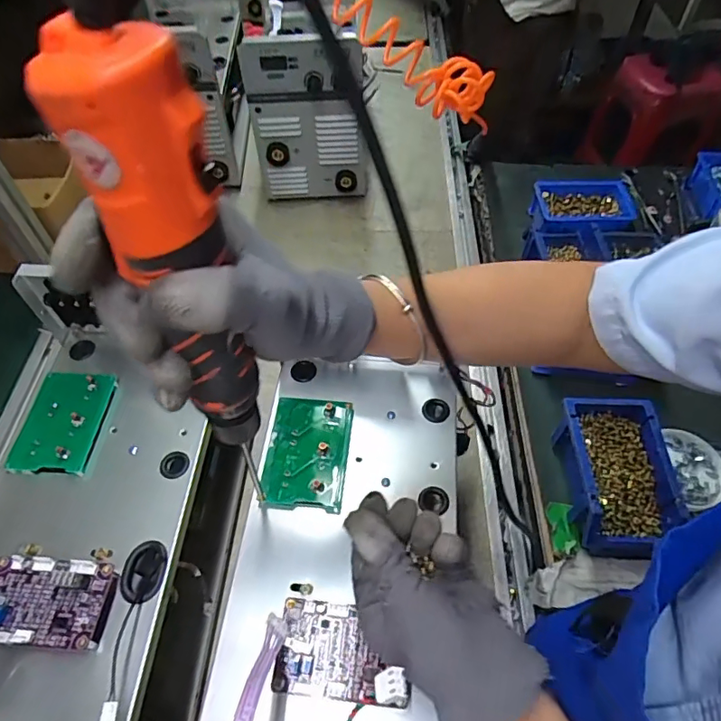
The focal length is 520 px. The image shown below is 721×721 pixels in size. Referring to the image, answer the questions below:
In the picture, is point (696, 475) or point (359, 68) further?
point (359, 68)

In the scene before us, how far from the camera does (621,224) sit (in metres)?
0.805

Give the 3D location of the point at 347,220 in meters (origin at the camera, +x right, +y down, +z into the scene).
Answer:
(-0.024, -0.254, 0.937)

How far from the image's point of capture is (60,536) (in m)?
0.484

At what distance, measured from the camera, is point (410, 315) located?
295 millimetres

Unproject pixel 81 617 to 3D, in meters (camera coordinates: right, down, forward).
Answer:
(-0.205, 0.189, 0.380)

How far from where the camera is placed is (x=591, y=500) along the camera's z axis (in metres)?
0.525

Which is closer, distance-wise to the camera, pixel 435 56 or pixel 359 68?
pixel 359 68

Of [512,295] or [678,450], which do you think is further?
[678,450]

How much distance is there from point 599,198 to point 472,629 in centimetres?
78.9

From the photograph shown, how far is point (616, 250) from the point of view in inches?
31.43

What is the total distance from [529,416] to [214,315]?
0.558 m

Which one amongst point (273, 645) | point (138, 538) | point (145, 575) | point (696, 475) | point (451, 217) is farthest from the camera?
point (451, 217)

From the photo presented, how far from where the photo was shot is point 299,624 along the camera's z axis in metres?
0.373

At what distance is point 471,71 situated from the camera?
770 millimetres

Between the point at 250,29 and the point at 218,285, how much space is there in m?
1.351

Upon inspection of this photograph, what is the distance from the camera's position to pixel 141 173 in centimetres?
16.1

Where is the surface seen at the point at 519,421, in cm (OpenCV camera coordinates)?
(20.8, 7.9, 67.2)

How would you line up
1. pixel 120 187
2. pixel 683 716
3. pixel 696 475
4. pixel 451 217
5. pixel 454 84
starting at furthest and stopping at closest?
pixel 451 217
pixel 454 84
pixel 696 475
pixel 683 716
pixel 120 187

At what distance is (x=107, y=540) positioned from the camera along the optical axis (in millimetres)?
496

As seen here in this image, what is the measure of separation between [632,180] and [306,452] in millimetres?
809
